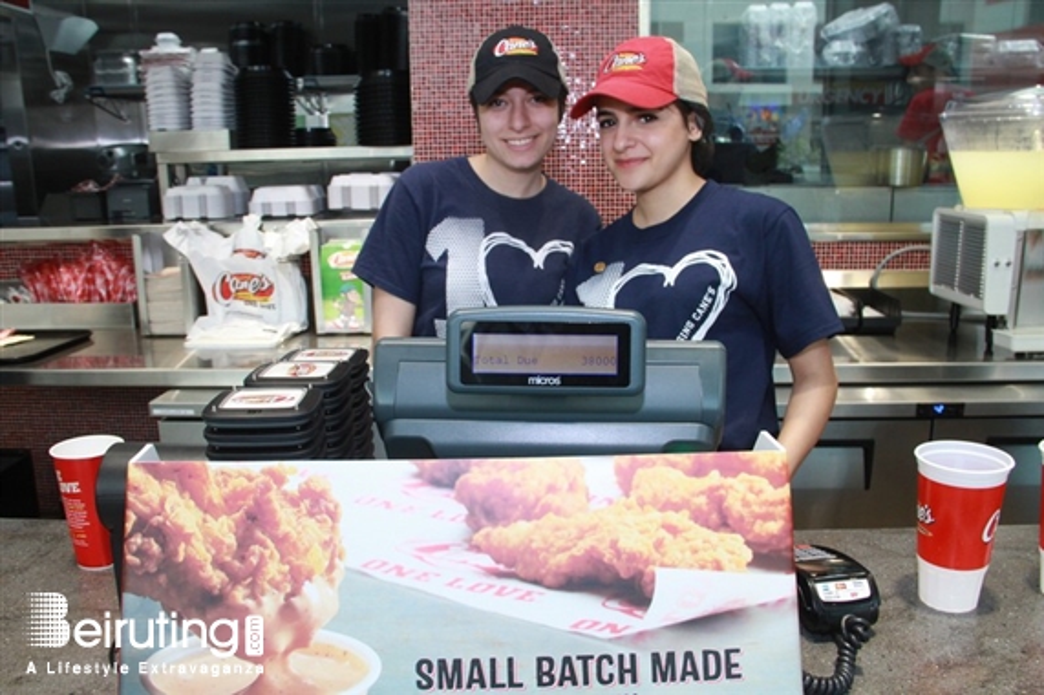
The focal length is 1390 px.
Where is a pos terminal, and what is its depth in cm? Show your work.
Position in the image: (545, 388)
Edges: (373, 388), (721, 384)
Apparent size = sqrt((721 - 373)**2 + (388 - 384)**2) = 348 px
Actual size ~ 33.8 cm
Depth = focal length * actual size / apparent size = 1390 * 33.8 / 348 = 135.0 cm
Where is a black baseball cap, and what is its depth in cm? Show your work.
Position in the image: (516, 64)
Edges: (470, 70), (560, 61)
Apparent size = sqrt((560 - 470)**2 + (70 - 61)**2) = 90 px
Actual size ~ 14.1 cm
Depth = focal length * actual size / apparent size = 1390 * 14.1 / 90 = 217.8 cm
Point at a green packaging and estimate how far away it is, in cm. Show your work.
Position in the image: (342, 289)
Edges: (337, 240), (348, 331)
Apparent size = sqrt((348 - 337)**2 + (331 - 240)**2) = 92 px
Actual size ~ 22.0 cm
Depth = focal length * actual size / apparent size = 1390 * 22.0 / 92 = 332.4 cm
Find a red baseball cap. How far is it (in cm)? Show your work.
Position in the image: (646, 75)
Edges: (569, 110), (699, 68)
Apparent size = sqrt((699 - 569)**2 + (110 - 68)**2) = 137 px
Actual size ~ 18.9 cm
Depth = focal length * actual size / apparent size = 1390 * 18.9 / 137 = 191.8 cm
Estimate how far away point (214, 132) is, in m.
3.500
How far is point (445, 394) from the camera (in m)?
1.357
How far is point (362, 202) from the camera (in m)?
3.460
